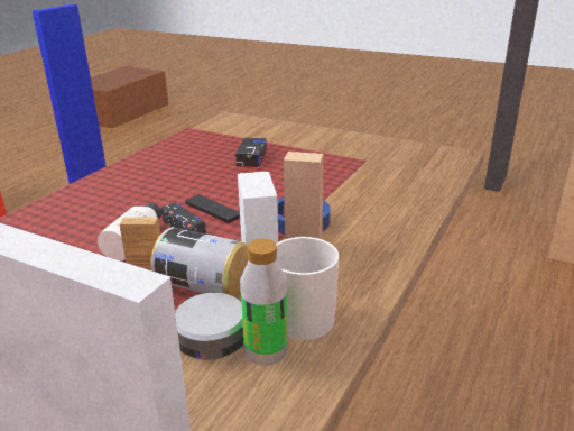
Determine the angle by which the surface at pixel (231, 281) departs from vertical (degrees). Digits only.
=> 0
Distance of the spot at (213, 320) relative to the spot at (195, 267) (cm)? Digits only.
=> 8.7
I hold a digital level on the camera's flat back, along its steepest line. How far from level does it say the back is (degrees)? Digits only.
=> 62
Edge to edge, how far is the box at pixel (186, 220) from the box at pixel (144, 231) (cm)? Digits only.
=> 6.9
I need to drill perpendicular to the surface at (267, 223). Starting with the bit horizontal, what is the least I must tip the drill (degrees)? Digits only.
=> 0
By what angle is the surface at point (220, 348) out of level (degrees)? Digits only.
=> 90
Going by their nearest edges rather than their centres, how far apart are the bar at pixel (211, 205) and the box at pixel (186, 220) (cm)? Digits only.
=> 3.5
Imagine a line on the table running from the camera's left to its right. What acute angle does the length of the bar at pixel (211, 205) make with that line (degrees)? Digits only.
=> 42
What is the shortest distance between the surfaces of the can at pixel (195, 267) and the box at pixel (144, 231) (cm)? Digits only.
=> 1.5
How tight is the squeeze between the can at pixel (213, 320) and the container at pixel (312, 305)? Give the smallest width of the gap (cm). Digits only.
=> 3.0
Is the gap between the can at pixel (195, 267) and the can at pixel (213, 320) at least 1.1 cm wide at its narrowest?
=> no
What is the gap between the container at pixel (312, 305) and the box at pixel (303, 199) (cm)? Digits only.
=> 11.6
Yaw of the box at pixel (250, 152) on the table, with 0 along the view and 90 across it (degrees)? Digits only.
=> 8
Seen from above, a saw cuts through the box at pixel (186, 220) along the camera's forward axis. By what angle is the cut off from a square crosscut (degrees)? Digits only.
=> 50
